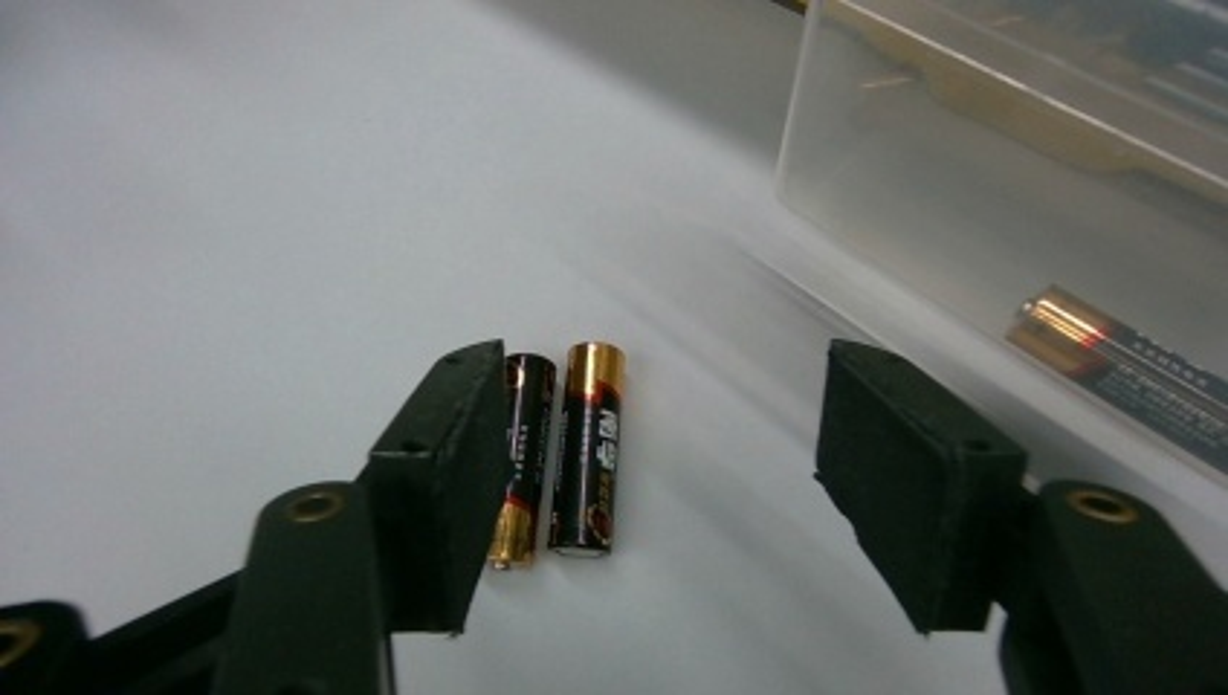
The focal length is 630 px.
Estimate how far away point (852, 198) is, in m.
0.183
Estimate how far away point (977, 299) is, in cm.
16.6
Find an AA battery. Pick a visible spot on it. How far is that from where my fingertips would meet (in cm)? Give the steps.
Where the fingertips would meet: pixel (662, 395), depth ≈ 11.2 cm
AA battery: pixel (531, 369), depth ≈ 15.7 cm
Ahead = object depth - fingertip depth = 15.7 - 11.2 = 4.5 cm
Right of the fingertips ≈ -2.9 cm
Down from the fingertips ≈ -0.3 cm
Total distance = √(ahead² + right² + down²) = √(4.5² + (-2.9)² + (-0.3)²) = 5.4 cm
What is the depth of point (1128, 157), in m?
0.171
